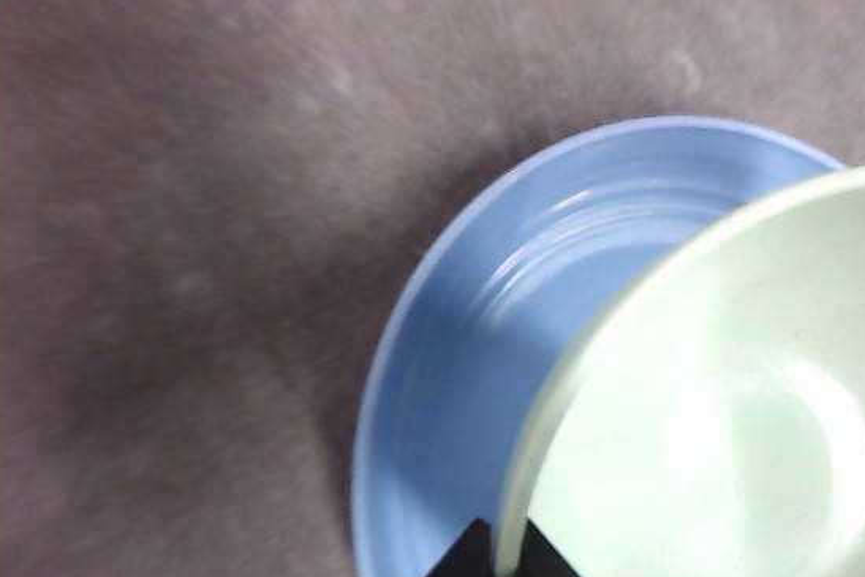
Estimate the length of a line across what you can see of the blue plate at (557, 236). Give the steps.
Actual size ~ 14.4 cm
Edges: (353, 496), (718, 119)
Size in pixels = sqrt((718 - 353)**2 + (496 - 119)**2) = 525 px
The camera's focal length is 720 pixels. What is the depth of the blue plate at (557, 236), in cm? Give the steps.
Depth = focal length * actual size / size in pixels = 720 * 14.4 / 525 = 19.7 cm
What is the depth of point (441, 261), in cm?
18.1
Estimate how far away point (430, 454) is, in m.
0.188
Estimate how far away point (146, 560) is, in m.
0.176
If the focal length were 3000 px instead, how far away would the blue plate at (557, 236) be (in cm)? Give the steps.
Depth = focal length * actual size / size in pixels = 3000 * 14.4 / 525 = 82.3 cm
